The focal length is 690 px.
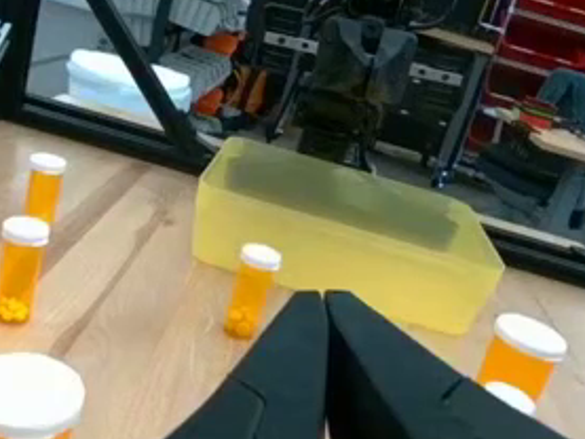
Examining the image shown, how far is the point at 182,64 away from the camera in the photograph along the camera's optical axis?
9.627 feet

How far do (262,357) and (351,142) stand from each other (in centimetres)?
65.7

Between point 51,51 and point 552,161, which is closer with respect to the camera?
point 552,161

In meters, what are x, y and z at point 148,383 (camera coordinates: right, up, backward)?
(-0.083, -0.094, -0.391)

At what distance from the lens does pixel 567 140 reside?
2.67 metres

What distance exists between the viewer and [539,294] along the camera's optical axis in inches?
28.29

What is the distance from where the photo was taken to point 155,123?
2.783 ft

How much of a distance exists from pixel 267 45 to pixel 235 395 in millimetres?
536

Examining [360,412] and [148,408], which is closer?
[360,412]

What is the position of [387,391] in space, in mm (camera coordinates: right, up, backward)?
(10, -18, -72)

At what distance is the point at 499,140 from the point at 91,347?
330.6 centimetres

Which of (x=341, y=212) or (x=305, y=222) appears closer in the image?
(x=305, y=222)

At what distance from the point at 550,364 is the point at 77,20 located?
4204 mm

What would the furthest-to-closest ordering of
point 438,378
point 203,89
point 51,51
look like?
point 51,51
point 203,89
point 438,378

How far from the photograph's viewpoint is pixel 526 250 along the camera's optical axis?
79.6 cm

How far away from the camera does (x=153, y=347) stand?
1.398 feet

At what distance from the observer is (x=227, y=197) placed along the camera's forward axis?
53.3 cm

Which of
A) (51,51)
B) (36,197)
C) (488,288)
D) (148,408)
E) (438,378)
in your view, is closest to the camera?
(438,378)

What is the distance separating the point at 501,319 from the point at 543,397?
9.9cm

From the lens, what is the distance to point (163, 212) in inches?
25.03

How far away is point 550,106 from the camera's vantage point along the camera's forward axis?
137.20 inches

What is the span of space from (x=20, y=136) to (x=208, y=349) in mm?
411

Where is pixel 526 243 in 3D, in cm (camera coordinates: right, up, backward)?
(26.9, -2.7, -80.7)
